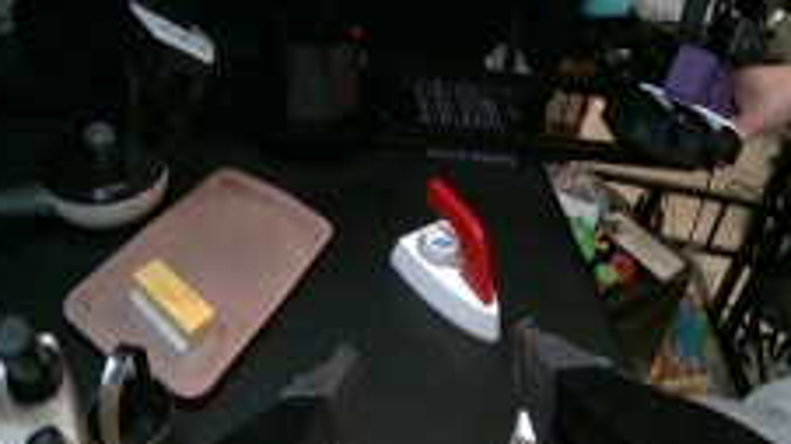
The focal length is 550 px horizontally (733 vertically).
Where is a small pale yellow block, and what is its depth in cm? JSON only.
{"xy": [159, 281], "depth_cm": 43.0}
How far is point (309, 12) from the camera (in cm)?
59.5
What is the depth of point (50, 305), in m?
0.437
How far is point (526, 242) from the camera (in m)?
0.585
